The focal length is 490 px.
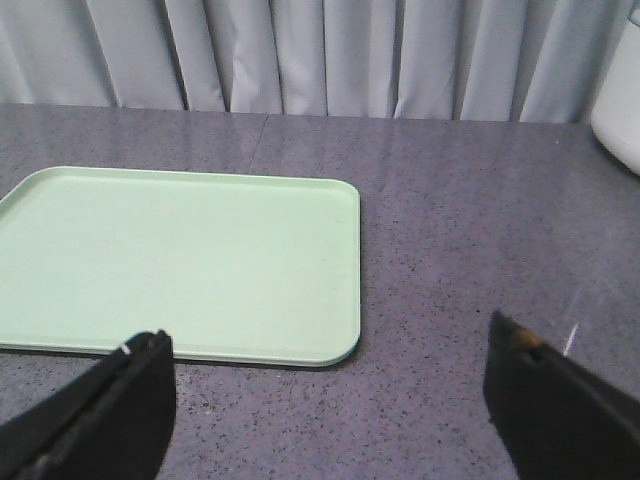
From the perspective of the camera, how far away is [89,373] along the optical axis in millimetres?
93

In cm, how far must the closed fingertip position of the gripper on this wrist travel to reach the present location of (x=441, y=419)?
25.0

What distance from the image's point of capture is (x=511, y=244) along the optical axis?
1.615 ft

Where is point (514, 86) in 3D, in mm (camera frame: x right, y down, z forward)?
(283, -203, 710)

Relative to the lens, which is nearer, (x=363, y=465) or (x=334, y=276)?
(x=363, y=465)

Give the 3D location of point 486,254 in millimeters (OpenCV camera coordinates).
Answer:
(165, 25, 480)

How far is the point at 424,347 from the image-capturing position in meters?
0.38

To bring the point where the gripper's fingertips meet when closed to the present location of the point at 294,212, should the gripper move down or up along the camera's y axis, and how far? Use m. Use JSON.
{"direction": "up", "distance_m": 0.049}

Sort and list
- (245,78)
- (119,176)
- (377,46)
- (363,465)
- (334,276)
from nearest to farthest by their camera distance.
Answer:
(363,465), (334,276), (119,176), (377,46), (245,78)

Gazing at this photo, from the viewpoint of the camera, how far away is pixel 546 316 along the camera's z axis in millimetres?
413

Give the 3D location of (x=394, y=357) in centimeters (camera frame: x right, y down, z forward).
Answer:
(5.9, 9.8, 37.5)

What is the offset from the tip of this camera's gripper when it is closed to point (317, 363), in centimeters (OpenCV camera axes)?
(-0.3, 6.7, 24.3)

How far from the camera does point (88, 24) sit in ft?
2.31

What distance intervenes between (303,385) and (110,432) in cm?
27.8

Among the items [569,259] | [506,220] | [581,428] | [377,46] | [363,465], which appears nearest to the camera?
[581,428]

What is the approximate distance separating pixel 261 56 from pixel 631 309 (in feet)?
1.81

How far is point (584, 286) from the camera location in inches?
17.45

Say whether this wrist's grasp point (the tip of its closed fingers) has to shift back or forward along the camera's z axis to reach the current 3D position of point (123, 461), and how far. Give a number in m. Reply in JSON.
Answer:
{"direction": "back", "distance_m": 0.025}

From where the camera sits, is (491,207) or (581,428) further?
(491,207)

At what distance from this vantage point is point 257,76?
72.9 cm

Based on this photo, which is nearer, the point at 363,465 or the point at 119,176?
the point at 363,465

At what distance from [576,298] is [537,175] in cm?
22.1

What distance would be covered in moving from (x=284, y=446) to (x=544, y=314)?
242 millimetres

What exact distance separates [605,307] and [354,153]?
34.3 cm

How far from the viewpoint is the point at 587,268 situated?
1.523 feet

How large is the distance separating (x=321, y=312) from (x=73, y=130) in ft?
1.60

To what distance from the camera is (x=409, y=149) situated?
0.66 metres
